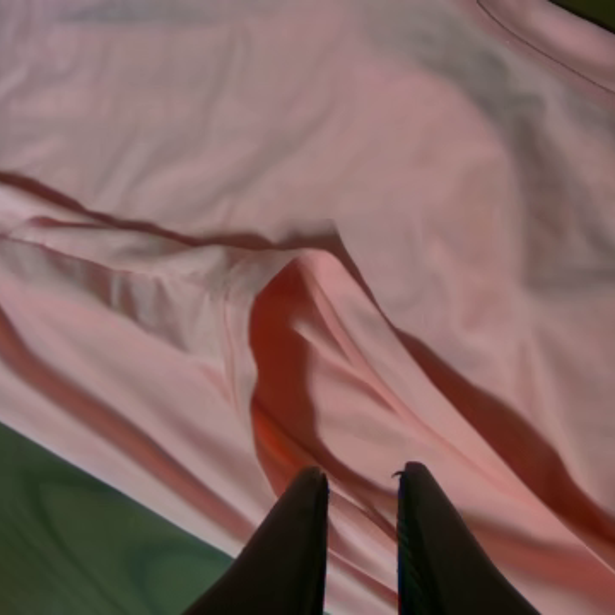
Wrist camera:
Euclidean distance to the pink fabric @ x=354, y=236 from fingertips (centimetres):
14
